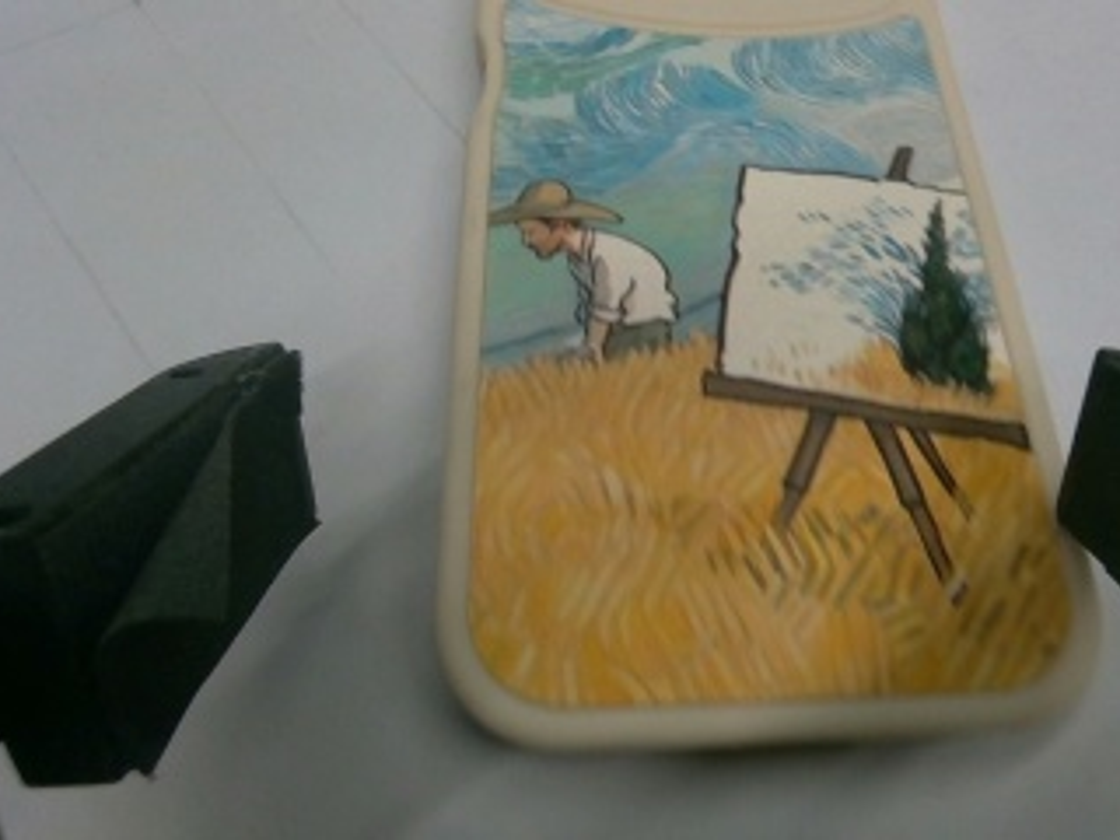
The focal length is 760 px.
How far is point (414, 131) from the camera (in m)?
0.133
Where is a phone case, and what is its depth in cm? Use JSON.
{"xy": [764, 561], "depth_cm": 9.2}
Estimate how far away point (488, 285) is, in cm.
10.6
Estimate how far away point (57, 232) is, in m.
0.120
